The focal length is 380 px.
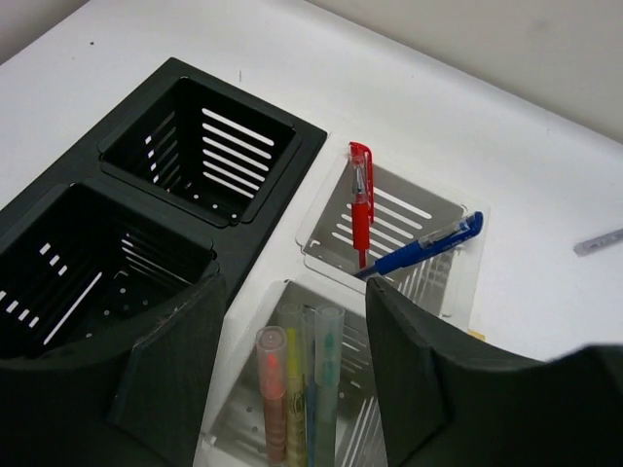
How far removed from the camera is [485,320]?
1.107 feet

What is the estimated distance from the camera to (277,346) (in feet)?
0.506

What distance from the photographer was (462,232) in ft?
0.648

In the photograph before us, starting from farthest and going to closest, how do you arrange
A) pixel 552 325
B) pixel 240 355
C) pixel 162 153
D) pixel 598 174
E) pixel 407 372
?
pixel 598 174
pixel 552 325
pixel 162 153
pixel 240 355
pixel 407 372

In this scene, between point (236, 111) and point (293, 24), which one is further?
point (293, 24)

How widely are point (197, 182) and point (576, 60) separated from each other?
1.580 feet

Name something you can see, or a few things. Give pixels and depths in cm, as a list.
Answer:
- white organiser (321,209): 19.8 cm

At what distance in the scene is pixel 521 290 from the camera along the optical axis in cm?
36.1

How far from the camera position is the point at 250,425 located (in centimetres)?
23.3

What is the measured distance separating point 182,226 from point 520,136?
0.460 m

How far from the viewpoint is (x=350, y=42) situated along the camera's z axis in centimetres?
49.4

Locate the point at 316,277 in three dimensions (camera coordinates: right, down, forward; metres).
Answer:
(0.004, 0.018, 0.177)

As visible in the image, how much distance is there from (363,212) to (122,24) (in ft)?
1.253

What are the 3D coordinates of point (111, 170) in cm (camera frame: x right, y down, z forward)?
(-9.4, -3.3, 18.2)

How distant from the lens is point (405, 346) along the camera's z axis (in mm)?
92

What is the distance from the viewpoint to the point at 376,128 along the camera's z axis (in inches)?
16.78

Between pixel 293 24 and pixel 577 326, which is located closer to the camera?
pixel 577 326

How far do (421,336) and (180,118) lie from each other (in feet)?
0.695
